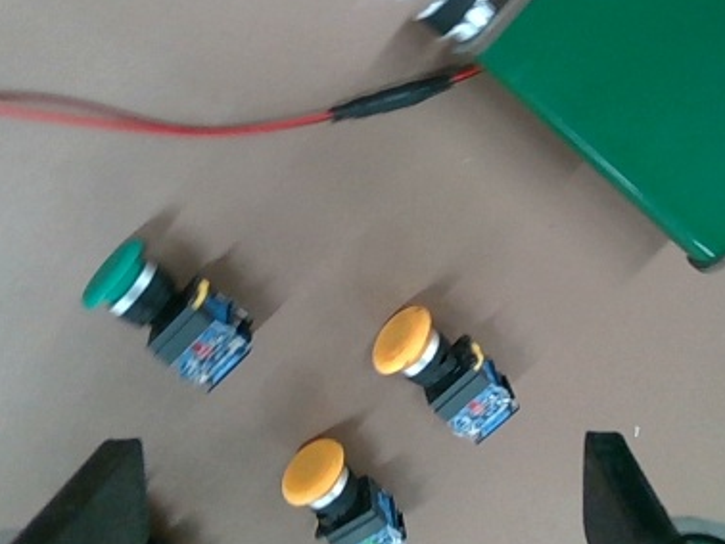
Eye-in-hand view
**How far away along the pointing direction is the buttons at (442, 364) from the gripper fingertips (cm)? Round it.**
21 centimeters

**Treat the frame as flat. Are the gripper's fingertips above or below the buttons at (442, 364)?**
below

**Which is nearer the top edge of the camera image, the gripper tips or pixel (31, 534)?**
the gripper tips

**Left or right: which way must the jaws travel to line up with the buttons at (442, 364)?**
right

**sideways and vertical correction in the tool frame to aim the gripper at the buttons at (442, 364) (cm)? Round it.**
right 2 centimeters and down 6 centimeters

